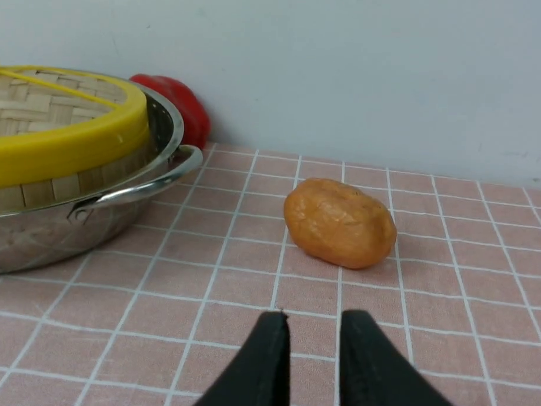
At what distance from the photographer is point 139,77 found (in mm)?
508

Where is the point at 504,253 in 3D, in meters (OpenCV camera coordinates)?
(0.188, 0.040, 0.420)

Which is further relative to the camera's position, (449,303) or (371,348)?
(449,303)

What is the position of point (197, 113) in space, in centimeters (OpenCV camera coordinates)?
(-7.1, -8.7, 52.3)

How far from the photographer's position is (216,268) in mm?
383

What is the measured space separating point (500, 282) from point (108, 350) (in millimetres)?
275

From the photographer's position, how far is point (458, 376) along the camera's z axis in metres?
0.31

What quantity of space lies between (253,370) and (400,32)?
43.7cm

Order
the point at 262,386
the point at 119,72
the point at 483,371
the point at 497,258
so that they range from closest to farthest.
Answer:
the point at 262,386 → the point at 483,371 → the point at 497,258 → the point at 119,72

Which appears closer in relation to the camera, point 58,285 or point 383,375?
point 383,375

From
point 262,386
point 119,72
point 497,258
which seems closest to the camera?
point 262,386

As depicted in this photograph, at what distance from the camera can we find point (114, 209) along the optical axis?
35.8 centimetres

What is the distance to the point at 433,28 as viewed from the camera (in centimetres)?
46.3

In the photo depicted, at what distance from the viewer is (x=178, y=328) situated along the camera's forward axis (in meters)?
0.33

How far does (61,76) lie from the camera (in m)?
0.42

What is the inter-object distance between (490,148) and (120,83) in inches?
13.64

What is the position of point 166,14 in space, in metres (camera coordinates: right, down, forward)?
(-0.095, -0.172, 0.498)

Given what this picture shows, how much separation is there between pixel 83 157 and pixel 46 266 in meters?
0.08

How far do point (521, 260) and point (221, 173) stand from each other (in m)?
0.27

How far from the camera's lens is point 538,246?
1.415 feet

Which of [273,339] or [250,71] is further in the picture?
[250,71]

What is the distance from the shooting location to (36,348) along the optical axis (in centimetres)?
30.8

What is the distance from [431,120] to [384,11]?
11.4 centimetres
